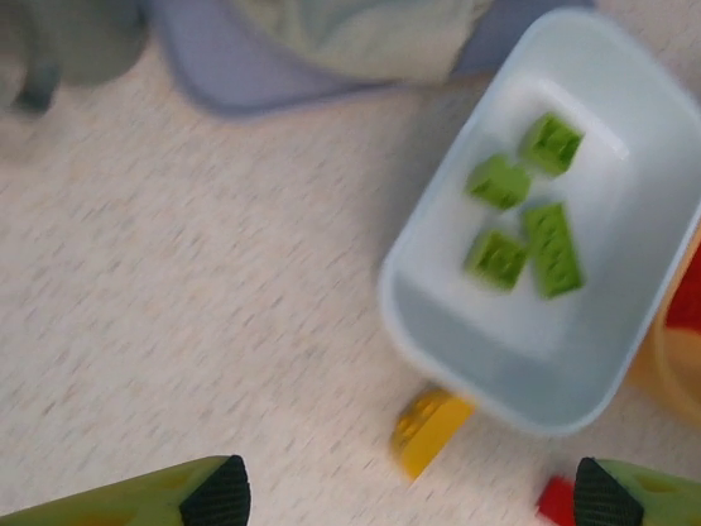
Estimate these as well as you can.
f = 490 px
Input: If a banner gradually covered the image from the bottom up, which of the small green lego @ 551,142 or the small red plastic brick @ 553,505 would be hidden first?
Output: The small red plastic brick.
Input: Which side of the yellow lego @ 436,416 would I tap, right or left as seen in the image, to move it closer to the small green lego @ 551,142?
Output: Left.
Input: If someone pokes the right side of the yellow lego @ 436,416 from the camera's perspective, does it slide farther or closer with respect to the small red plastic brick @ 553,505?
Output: Farther.
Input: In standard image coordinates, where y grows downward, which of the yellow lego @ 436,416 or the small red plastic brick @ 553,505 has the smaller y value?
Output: The yellow lego.
